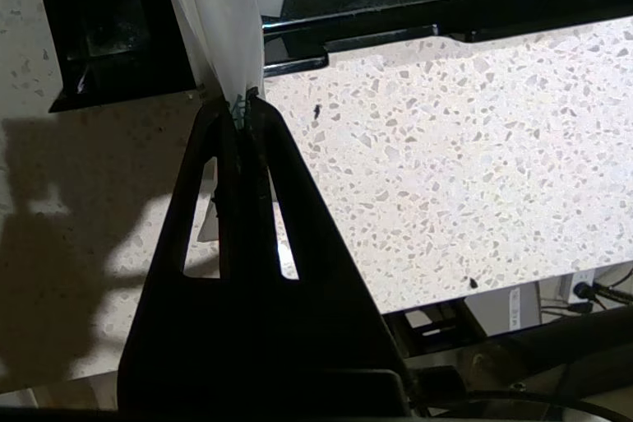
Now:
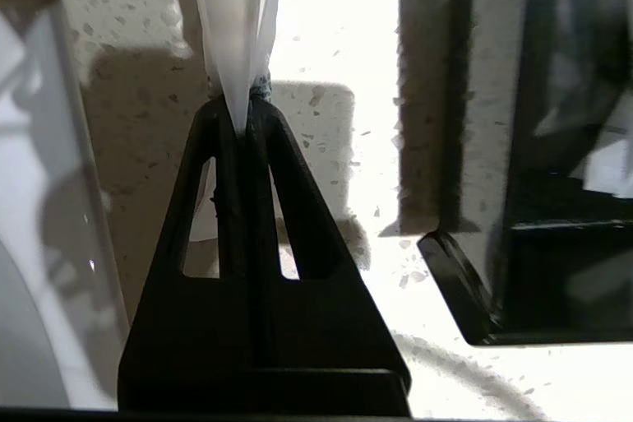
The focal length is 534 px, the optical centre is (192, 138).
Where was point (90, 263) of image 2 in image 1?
out of view
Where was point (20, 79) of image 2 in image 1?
out of view
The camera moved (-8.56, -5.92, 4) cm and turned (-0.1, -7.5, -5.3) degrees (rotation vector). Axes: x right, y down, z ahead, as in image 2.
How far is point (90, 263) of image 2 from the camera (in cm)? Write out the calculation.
Same point in image 1: out of view, so can't triangulate
Depth by eye ≈ 45.6 cm
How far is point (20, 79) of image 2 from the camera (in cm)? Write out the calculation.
Same point in image 1: out of view, so can't triangulate
Depth by eye ≈ 40.8 cm
